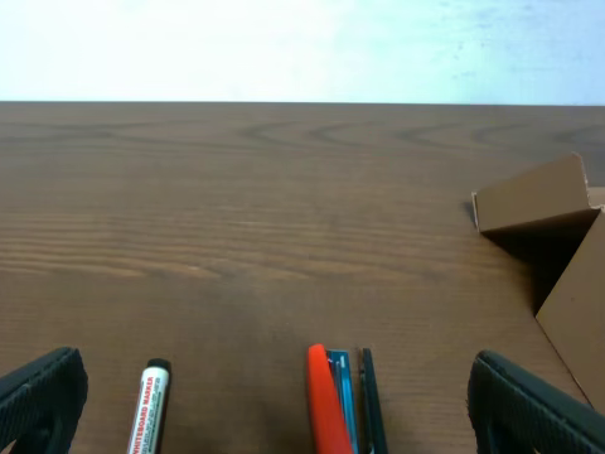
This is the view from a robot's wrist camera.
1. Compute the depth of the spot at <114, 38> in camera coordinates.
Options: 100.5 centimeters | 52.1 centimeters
52.1 centimeters
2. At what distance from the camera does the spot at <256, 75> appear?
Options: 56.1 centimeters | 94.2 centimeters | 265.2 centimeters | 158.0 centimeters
56.1 centimeters
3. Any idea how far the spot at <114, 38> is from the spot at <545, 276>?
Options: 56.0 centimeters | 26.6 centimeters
56.0 centimeters
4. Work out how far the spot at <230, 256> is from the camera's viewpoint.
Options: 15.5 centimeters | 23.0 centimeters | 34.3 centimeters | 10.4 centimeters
34.3 centimeters
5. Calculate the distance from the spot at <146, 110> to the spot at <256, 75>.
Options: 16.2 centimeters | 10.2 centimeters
16.2 centimeters
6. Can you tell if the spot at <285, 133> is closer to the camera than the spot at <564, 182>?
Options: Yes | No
No
